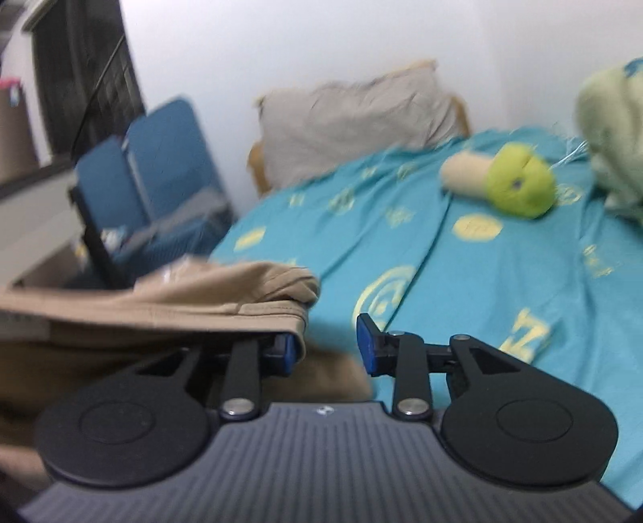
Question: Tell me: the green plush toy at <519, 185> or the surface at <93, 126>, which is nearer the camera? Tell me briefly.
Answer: The closer one is the green plush toy at <519, 185>.

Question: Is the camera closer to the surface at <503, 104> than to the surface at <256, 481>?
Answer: Nope.

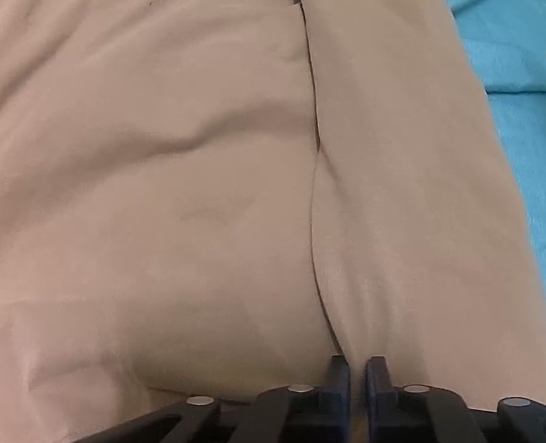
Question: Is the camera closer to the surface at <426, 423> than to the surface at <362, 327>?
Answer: Yep.

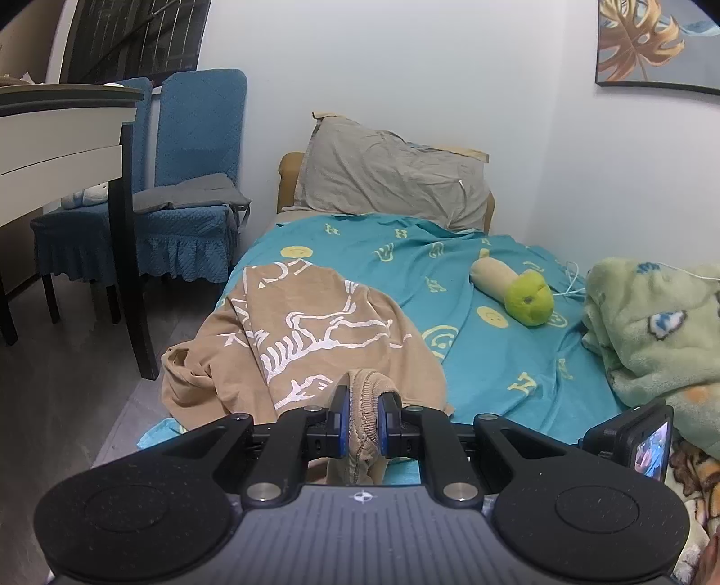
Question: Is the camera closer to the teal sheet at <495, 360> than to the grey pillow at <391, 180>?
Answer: Yep.

